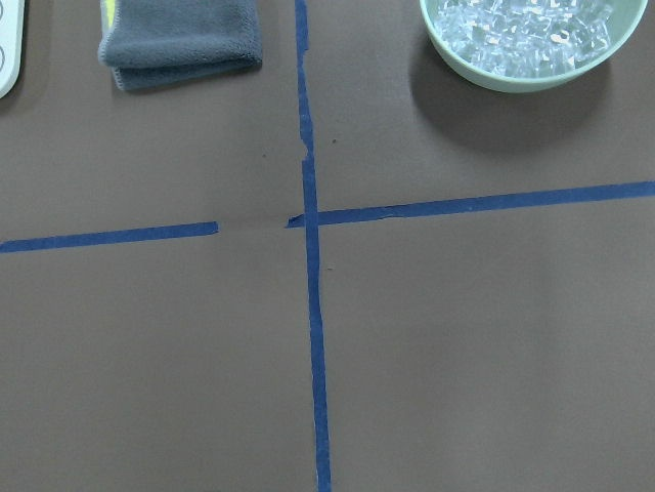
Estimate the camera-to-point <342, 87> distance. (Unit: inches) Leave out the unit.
14.2
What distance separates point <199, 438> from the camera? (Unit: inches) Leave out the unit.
13.5
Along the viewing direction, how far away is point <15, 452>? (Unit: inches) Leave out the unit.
14.3
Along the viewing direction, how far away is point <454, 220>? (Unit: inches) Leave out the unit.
13.2
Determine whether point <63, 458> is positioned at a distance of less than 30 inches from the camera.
yep
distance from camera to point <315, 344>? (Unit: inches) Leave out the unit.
13.4
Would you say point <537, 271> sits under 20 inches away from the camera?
yep
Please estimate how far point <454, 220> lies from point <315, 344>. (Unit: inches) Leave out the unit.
5.2
